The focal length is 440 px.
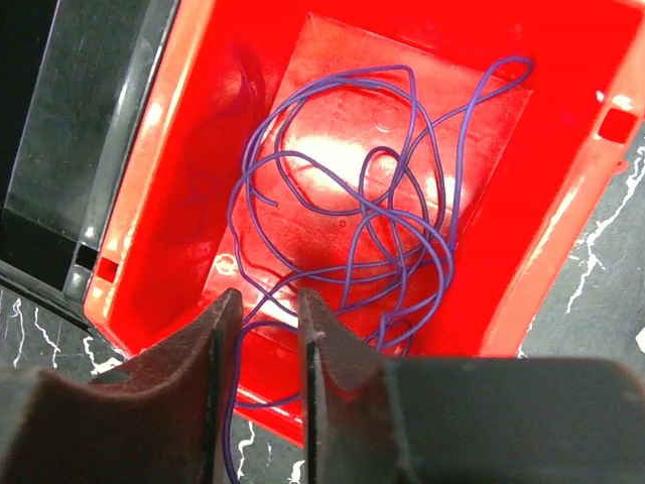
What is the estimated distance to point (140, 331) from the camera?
0.506 feet

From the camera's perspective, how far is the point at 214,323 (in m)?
0.115

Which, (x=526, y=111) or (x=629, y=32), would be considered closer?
(x=629, y=32)

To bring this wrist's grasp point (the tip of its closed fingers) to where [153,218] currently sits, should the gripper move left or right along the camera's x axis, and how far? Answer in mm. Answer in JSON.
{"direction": "left", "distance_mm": 32}

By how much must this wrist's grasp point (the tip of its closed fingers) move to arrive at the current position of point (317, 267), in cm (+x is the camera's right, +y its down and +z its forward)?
(1.7, -0.8, 4.9)

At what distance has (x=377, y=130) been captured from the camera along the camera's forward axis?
18.7 cm

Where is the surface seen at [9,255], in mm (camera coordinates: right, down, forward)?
(-140, 6, 184)

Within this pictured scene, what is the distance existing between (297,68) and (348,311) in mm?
108

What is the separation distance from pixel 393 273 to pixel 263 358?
0.219 feet

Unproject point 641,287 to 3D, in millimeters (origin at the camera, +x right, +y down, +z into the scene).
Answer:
(127, 18, 182)

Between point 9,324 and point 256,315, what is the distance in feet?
0.493

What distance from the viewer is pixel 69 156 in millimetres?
212

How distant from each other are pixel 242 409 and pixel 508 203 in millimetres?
122

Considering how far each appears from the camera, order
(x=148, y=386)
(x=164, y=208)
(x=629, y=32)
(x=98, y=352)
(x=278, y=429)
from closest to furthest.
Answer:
(x=148, y=386), (x=629, y=32), (x=164, y=208), (x=278, y=429), (x=98, y=352)

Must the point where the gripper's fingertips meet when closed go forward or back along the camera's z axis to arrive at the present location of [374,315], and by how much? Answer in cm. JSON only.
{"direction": "forward", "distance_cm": 4.7}

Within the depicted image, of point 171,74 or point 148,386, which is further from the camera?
point 171,74

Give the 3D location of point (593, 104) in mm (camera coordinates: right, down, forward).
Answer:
(66, -34, 112)

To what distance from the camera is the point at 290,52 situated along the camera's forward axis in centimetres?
18.5

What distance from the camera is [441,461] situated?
1.41 inches

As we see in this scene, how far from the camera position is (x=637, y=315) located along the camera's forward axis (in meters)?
0.183

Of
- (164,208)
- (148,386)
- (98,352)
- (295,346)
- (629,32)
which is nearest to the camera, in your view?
(148,386)

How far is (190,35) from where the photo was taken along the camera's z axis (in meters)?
0.116

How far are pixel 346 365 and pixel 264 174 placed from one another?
0.131 meters

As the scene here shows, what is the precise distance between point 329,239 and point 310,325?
9.3 cm

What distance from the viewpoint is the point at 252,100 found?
166mm

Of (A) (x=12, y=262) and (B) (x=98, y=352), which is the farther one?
(B) (x=98, y=352)

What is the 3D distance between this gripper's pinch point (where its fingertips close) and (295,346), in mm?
59
